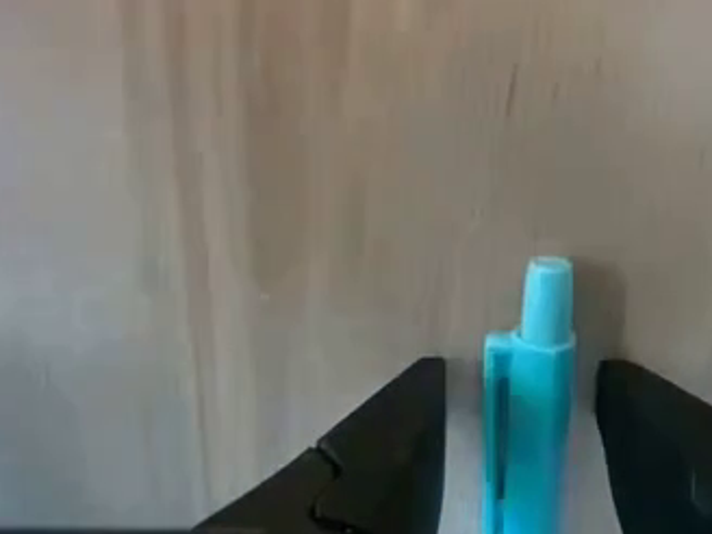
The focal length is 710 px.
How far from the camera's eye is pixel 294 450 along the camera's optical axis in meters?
0.114

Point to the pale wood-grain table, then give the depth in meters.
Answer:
[33, 246], 0.110 meters

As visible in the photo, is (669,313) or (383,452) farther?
(669,313)

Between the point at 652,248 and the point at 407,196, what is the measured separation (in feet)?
0.113

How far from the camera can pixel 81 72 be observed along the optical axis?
0.100 metres

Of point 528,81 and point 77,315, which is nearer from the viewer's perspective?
point 528,81

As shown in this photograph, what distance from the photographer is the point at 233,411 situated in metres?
0.114

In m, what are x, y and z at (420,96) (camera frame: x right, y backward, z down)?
(0.009, -0.091, -0.022)

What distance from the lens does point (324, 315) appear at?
0.345 feet

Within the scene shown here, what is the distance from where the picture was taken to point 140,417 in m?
0.118

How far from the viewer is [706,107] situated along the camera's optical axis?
8.4cm

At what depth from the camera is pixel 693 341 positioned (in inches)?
3.73

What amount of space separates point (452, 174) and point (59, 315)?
63 millimetres

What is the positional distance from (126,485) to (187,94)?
6.6cm

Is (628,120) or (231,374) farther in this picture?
(231,374)

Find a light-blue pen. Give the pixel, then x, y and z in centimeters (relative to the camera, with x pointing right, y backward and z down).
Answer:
(530, 443), at (2.6, -10.0, 2.6)

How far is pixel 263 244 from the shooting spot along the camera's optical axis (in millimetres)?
103

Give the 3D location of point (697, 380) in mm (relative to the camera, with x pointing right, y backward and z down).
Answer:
(50, -97, 17)

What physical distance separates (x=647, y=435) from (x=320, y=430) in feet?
0.170
